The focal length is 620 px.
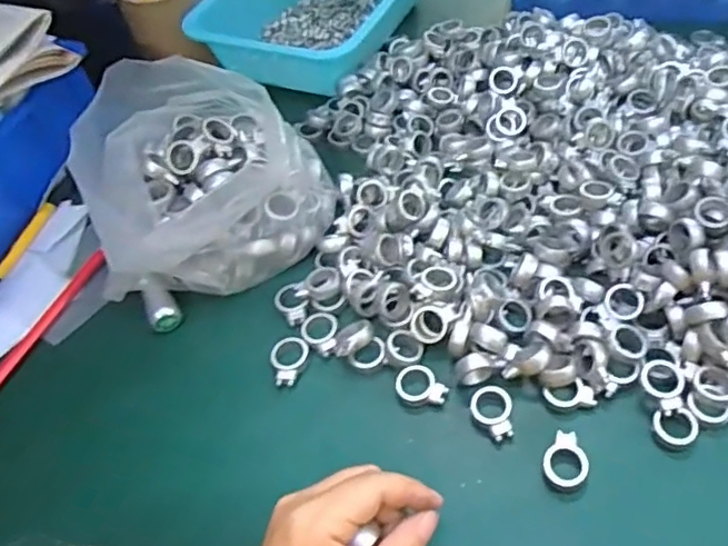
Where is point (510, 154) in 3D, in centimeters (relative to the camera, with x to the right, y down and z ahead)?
(12.5, -10.1, 50.6)

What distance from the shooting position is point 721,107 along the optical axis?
1.440ft

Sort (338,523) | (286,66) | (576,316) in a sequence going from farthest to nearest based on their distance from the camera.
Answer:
(286,66), (576,316), (338,523)

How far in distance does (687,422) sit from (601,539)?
0.287ft

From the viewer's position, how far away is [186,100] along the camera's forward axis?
51.7 cm

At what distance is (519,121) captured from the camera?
0.517 meters

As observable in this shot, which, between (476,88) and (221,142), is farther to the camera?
(476,88)

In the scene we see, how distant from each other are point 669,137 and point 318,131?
1.039 ft

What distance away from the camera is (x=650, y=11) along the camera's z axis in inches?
24.89

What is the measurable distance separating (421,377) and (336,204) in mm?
177

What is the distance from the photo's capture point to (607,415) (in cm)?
38.6

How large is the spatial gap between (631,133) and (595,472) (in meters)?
0.269

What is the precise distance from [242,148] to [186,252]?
0.301 ft

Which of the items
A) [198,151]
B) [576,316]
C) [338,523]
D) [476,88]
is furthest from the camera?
[476,88]

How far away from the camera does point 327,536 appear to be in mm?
309

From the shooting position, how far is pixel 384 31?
644 mm

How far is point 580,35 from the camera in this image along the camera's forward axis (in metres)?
0.521

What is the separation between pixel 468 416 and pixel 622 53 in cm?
34.3

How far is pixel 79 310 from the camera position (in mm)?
519

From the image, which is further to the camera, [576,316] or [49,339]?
[49,339]

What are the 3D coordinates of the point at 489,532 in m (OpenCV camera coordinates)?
(0.074, 0.149, 0.365)

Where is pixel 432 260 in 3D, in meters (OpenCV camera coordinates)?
(0.053, -0.010, 0.460)

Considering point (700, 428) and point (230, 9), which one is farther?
point (230, 9)
